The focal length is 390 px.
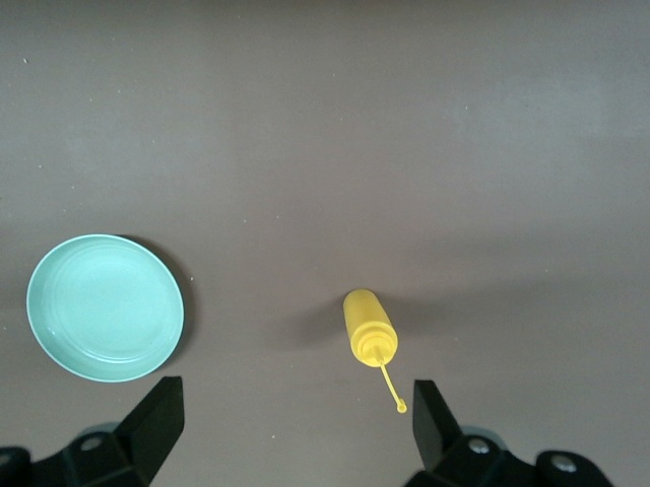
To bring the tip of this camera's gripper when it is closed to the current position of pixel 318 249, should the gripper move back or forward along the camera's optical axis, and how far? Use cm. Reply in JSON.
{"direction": "forward", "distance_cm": 35.7}

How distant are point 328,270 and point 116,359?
0.313 metres

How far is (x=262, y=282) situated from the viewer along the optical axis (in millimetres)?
526

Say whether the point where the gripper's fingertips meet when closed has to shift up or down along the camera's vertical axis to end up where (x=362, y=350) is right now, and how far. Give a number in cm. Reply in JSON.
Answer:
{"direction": "down", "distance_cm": 4.6}

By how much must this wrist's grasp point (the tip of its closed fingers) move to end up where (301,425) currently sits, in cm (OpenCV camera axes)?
(-2.7, 19.9, 39.7)

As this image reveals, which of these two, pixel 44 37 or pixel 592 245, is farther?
pixel 592 245

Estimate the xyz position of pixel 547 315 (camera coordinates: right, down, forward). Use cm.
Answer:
(30.7, 9.8, 54.4)

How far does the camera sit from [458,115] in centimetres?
49.8

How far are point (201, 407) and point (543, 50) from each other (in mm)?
656

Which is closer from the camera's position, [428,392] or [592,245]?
[428,392]

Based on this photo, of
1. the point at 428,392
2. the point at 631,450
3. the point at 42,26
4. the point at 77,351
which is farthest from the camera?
the point at 631,450

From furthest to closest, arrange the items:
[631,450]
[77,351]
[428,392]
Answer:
[631,450], [77,351], [428,392]

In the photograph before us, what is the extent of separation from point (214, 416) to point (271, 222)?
0.951ft

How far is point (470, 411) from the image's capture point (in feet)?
1.852

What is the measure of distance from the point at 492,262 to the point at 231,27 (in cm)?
44.8

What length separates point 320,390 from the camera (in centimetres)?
55.3

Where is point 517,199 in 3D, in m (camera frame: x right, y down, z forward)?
(0.251, -0.061, 0.517)

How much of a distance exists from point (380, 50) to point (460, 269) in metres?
0.300

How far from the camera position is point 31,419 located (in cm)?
54.8

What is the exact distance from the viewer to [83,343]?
1.727 ft

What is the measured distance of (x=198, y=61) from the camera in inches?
18.83

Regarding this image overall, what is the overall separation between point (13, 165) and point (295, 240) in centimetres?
36.8

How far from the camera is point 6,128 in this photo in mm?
485

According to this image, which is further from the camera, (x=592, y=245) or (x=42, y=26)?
(x=592, y=245)

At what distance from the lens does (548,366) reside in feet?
1.826

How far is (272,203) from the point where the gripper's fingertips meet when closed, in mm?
368

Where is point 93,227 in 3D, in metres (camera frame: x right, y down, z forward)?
(-0.304, -0.023, 0.508)
